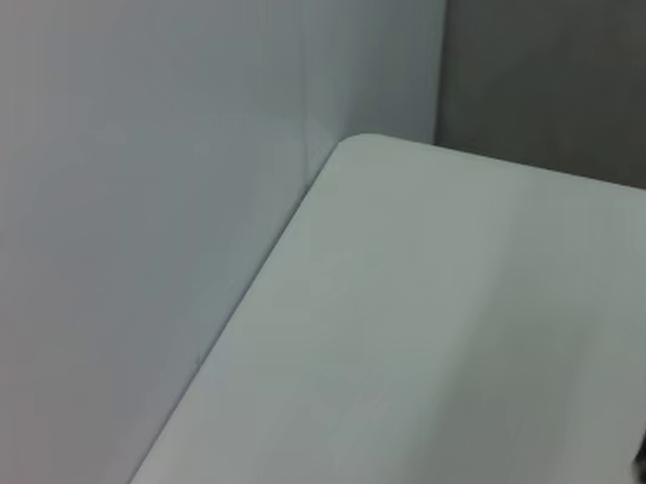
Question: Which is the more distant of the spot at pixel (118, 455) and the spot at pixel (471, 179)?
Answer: spot at pixel (471, 179)

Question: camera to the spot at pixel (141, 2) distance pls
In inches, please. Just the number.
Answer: 18.6

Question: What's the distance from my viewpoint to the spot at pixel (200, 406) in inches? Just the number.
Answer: 24.8

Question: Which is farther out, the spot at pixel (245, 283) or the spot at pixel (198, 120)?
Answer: spot at pixel (245, 283)

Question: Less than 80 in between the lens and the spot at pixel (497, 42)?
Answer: Yes

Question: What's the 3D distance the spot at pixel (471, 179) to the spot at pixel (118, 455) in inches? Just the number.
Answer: 13.7

